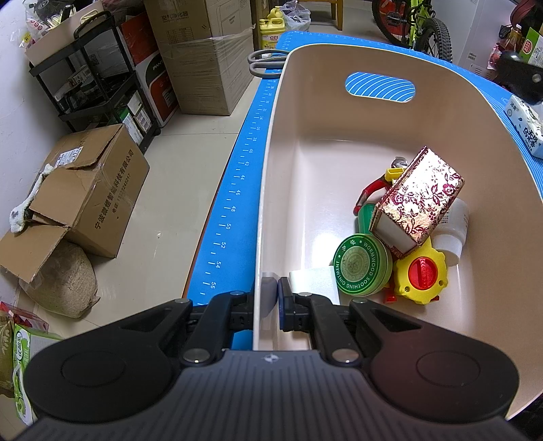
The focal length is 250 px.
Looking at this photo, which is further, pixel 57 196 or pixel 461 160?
pixel 57 196

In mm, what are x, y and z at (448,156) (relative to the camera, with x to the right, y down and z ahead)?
(200, -76, 232)

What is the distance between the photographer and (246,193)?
0.254 m

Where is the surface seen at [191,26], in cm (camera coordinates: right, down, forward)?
(-27.0, -64.8, 61.6)

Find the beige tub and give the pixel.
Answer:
[272,190]

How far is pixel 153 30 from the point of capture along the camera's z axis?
63.1cm

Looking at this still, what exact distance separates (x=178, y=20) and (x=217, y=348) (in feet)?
3.055

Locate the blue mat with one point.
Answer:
[234, 190]

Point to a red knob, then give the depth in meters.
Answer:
(423, 271), 0.169 meters

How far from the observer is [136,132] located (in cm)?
83.3

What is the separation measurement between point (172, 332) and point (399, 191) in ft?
0.500

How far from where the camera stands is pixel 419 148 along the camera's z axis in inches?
10.35

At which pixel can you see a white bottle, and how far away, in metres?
(453, 234), 0.186 metres

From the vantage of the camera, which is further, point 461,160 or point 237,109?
point 237,109

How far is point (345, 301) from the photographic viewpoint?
192 mm

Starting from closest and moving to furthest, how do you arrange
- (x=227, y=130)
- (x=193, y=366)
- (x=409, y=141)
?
(x=193, y=366)
(x=409, y=141)
(x=227, y=130)

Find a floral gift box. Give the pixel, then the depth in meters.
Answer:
(419, 200), 0.146 meters

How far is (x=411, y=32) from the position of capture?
74.0cm

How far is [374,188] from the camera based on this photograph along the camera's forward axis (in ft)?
0.688

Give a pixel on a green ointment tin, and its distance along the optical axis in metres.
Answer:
[361,265], 0.183 metres

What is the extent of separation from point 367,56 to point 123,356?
0.911ft

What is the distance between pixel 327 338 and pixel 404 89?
1.392 feet

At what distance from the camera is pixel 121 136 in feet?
2.209
